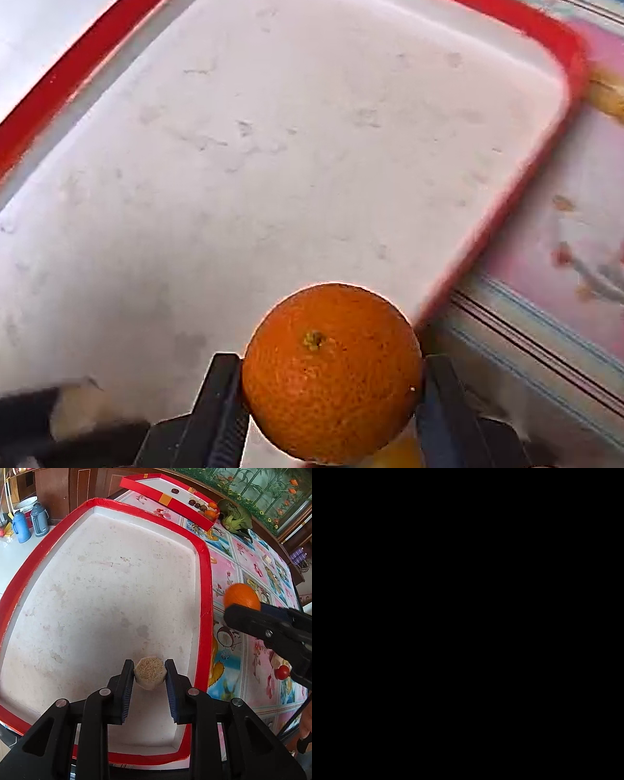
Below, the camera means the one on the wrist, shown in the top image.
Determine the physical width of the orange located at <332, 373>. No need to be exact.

33 mm, roughly.

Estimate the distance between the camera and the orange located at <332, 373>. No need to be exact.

Approximately 102 mm.

